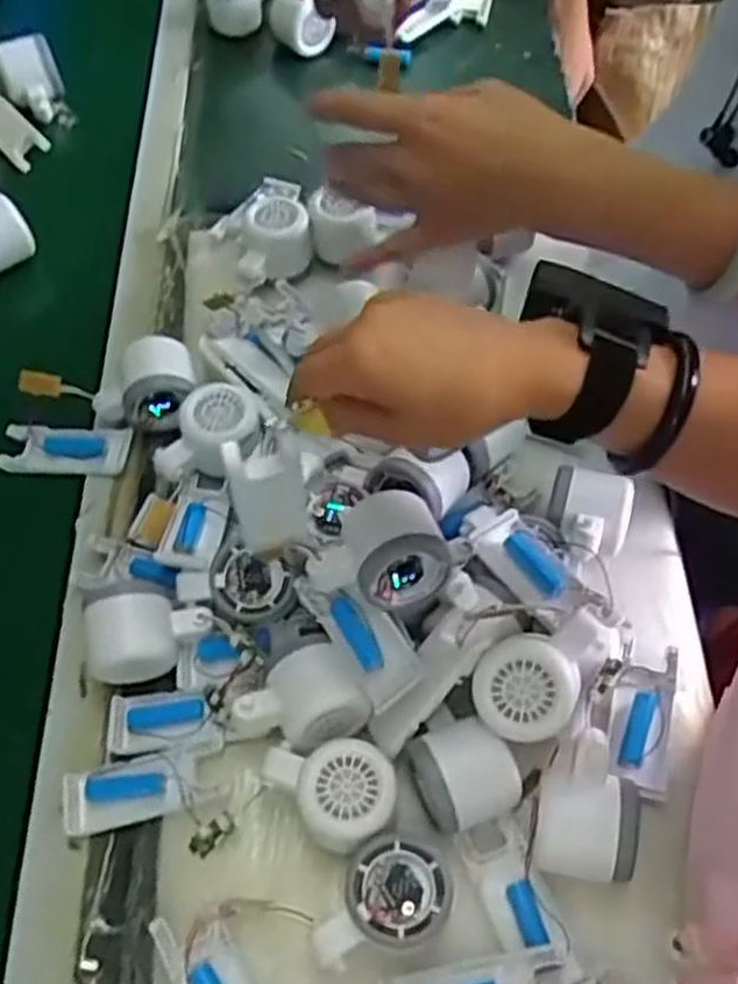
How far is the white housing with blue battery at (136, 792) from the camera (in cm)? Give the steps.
Endpoints: (62, 810), (193, 779)
True size ~ 8.5 cm
Size in the image = sqrt((193 - 62)**2 + (810 - 779)**2) = 135 px
Focal length ~ 840 px
Depth = focal length * true size / size in the image = 840 * 8.5 / 135 = 52.9 cm
